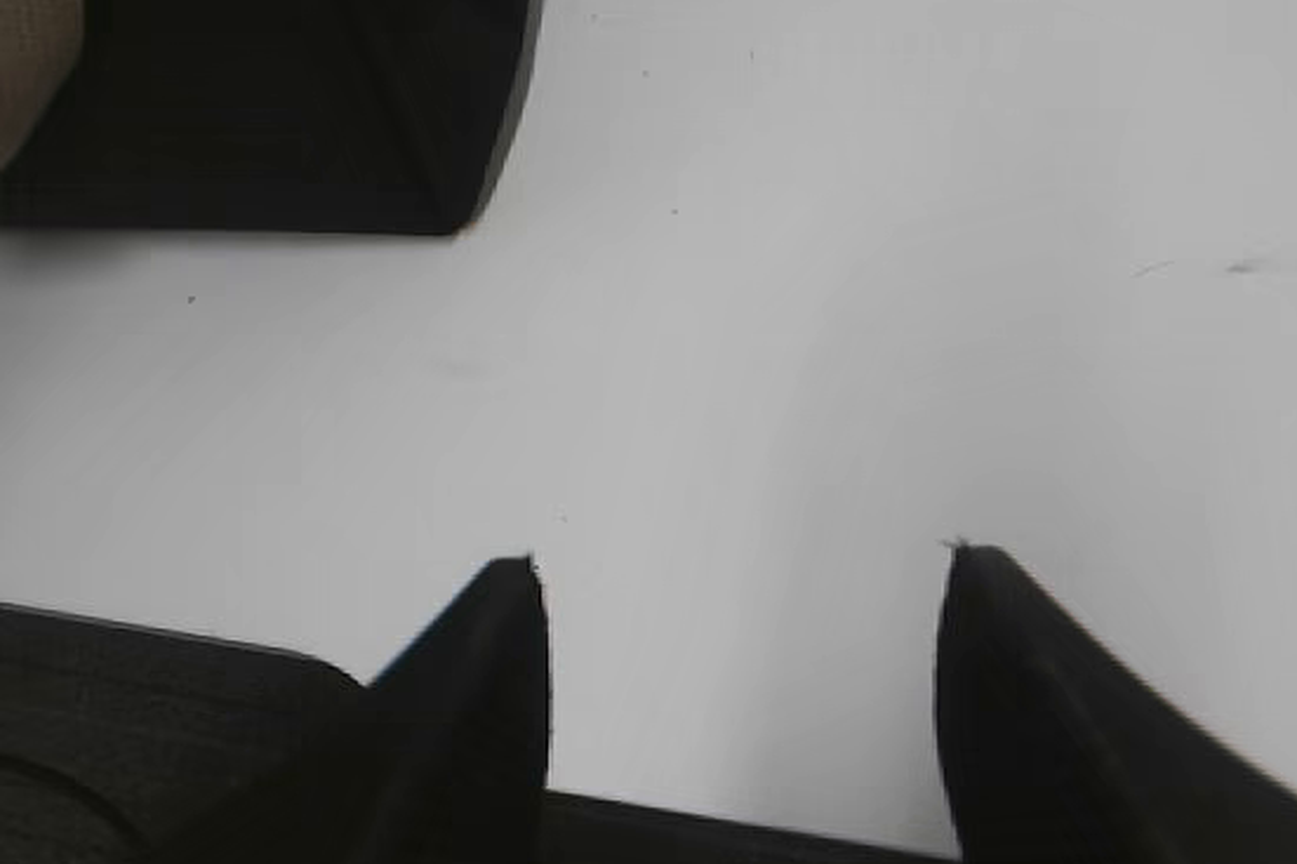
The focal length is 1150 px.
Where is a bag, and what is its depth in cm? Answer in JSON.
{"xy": [283, 48], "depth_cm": 30.0}
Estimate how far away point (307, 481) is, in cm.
33.2
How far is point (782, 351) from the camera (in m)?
0.343
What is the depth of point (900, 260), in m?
0.353
